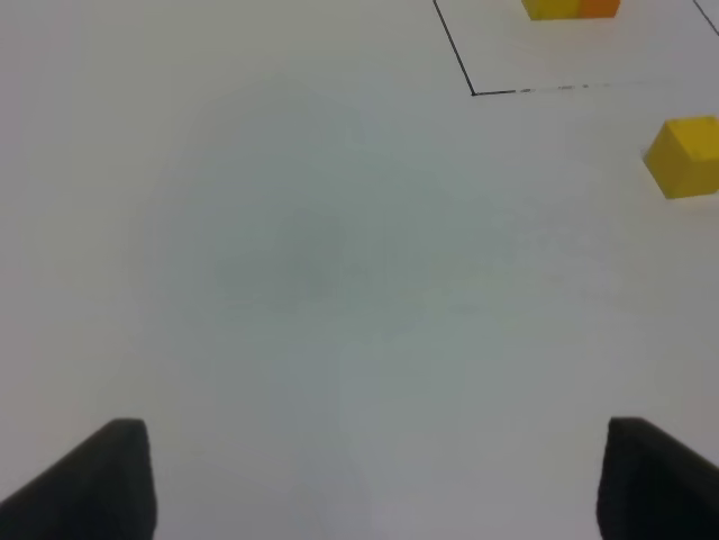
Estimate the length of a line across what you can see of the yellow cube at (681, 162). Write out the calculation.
Actual span: about 5.0 cm
Edge pixels: (681, 119), (681, 197)
Span in the image = 197 - 119 = 78 px
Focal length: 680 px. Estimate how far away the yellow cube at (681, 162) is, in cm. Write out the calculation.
Distance from the camera = focal length * actual span / span in the image = 680 * 5.0 / 78 = 43.6 cm
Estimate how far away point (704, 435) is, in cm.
35.5
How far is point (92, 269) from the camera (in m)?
0.408
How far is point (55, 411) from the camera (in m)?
0.354
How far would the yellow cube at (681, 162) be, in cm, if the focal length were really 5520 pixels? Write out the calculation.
Distance from the camera = focal length * actual span / span in the image = 5520 * 5.0 / 78 = 353.8 cm
